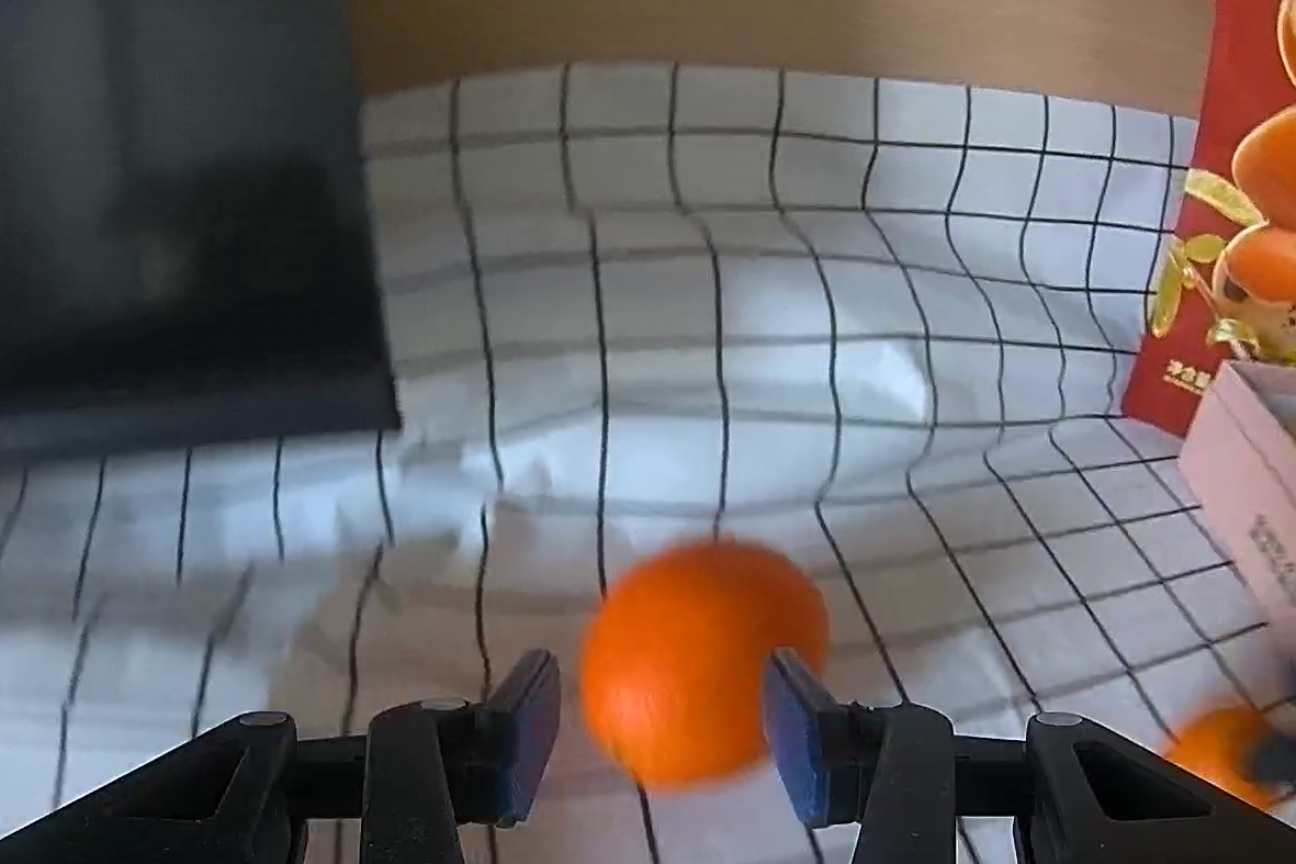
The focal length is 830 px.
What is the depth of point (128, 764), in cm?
18.5
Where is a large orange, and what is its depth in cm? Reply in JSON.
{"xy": [703, 662], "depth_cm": 20.9}
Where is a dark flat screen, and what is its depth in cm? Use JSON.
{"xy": [60, 107], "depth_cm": 16.7}
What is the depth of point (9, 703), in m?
0.189
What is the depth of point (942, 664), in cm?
27.8
